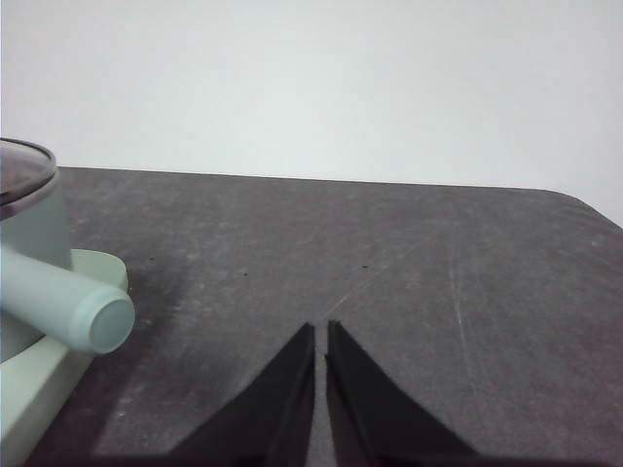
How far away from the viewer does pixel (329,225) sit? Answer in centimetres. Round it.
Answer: Roughly 57 cm.
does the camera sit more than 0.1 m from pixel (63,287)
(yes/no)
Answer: yes
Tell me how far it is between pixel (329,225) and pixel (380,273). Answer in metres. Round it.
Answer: 0.13 m or so.
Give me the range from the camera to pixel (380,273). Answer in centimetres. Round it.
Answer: Close to 46 cm.
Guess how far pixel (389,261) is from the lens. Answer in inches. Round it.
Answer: Estimated at 19 in.
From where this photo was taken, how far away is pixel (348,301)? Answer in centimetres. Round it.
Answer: Roughly 41 cm from the viewpoint.
